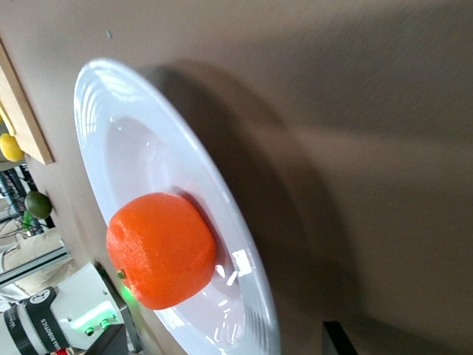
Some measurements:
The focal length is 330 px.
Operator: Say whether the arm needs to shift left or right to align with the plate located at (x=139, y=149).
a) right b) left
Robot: b
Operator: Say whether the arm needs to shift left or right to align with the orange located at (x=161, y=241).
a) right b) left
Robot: b
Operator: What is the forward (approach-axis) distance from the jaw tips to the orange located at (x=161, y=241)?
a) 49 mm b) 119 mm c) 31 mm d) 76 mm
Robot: c
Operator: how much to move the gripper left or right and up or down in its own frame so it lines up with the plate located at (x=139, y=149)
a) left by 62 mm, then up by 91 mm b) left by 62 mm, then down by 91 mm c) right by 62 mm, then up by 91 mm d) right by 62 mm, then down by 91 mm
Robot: a
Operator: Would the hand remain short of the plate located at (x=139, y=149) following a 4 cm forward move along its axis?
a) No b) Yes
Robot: b
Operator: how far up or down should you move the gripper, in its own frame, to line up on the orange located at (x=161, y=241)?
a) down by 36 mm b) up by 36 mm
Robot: b
